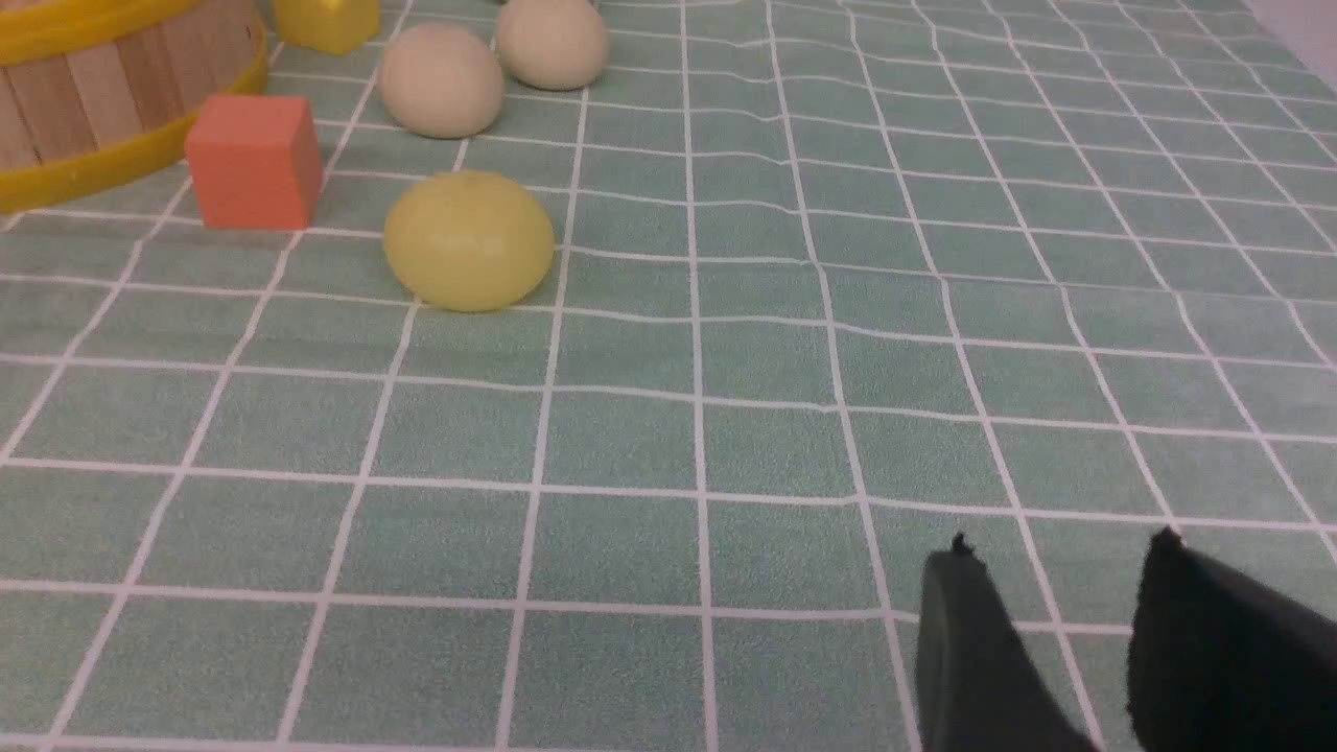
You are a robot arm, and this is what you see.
Depth estimate for the orange foam cube, please. Answer in cm. Answer: 32.9
how far away is the pale yellow rounded bun from the camera in this shot
Answer in cm. Answer: 30.5
is the orange foam cube over 8.9 centimetres wide Answer: No
I need the actual distance from the pale yellow rounded bun at (469, 242) to the orange foam cube at (253, 161), not the on-screen one. Answer in cm. Answer: 8.9
